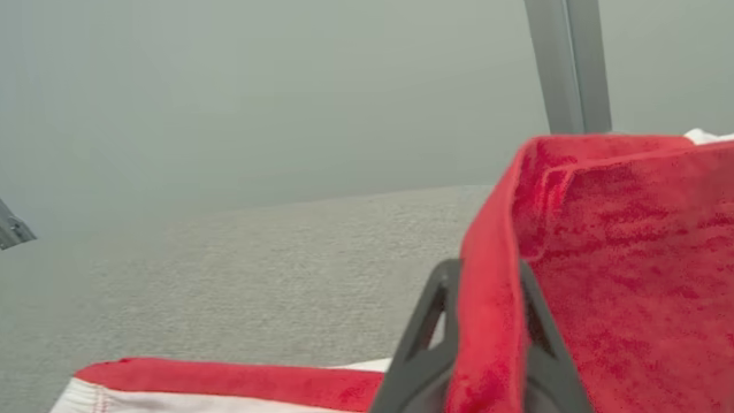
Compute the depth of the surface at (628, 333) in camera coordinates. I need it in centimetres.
It's roughly 12.5 cm from the lens.
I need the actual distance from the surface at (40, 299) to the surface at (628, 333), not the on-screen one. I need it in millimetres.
About 429 mm.
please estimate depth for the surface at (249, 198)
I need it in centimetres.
It's 86.5 cm away.
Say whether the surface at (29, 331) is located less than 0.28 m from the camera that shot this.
No.
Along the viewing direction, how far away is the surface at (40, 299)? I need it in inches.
17.3 in, roughly.
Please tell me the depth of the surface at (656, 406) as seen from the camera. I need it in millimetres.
About 126 mm.
